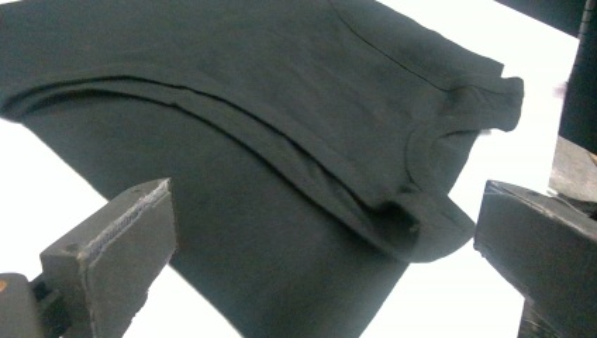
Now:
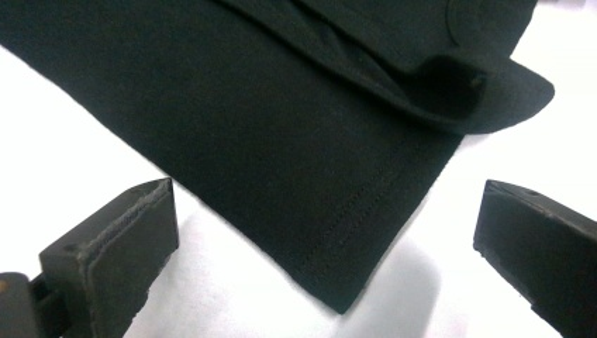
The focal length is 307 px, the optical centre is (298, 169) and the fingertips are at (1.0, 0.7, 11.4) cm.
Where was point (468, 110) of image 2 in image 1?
[410, 246]
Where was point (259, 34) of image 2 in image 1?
[260, 164]
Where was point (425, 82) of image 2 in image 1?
[385, 214]
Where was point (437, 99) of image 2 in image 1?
[392, 226]
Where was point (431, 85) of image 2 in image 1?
[388, 216]
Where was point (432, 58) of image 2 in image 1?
[388, 201]
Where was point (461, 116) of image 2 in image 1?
[405, 249]
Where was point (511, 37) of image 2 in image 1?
[453, 172]
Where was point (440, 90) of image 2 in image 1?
[394, 221]
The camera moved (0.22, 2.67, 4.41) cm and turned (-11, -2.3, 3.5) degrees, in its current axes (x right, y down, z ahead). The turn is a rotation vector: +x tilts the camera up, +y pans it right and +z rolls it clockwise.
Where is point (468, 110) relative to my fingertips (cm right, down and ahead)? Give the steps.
Match in image 1: (410, 246)
Lens distortion: small
With the camera's turn undone = (410, 246) rotated by (11, 2.3, -3.5) degrees = (424, 179)
Disparity in y = 179 - 110 = 69 px
Pixels from centre = 179 - 169 = 10 px
Depth = (focal length · move down - pixels from centre · move ahead) / disparity = (307 · 2.67 - 10 · 4.41) / 69 = (819.69 - 44.1) / 69 = 775.59 / 69 = 11.2 cm
Right of the camera = (x - centre x) · depth / focal length = (468 - 298) · 11.2 / 307 = 6.2 cm
Down from the camera = (y - centre y) · depth / focal length = (110 - 169) · 11.2 / 307 = -2.2 cm
Offset = (right, down, depth) - fingertips = (6.2, -2.2, 11.2) - (1.0, 0.7, 11.4) = (5.2, -2.9, -0.2) cm
Would the fingertips close on that exact spot? no
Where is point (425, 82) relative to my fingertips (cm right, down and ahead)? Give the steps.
Match in image 1: (385, 214)
Lens distortion: small
With the camera's turn undone = (385, 214) rotated by (11, 2.3, -3.5) degrees = (399, 149)
Disparity in y = 149 - 82 = 67 px
Pixels from centre = 149 - 169 = -20 px
Depth = (focal length · move down - pixels from centre · move ahead) / disparity = (307 · 2.67 - (-20) · 4.41) / 67 = (819.69 - (-88.2)) / 67 = 907.89 / 67 = 13.6 cm
Right of the camera = (x - centre x) · depth / focal length = (425 - 298) · 13.6 / 307 = 5.6 cm
Down from the camera = (y - centre y) · depth / focal length = (82 - 169) · 13.6 / 307 = -3.9 cm
Offset = (right, down, depth) - fingertips = (5.6, -3.9, 13.6) - (1.0, 0.7, 11.4) = (4.6, -4.6, 2.2) cm
Would the fingertips close on that exact spot? no
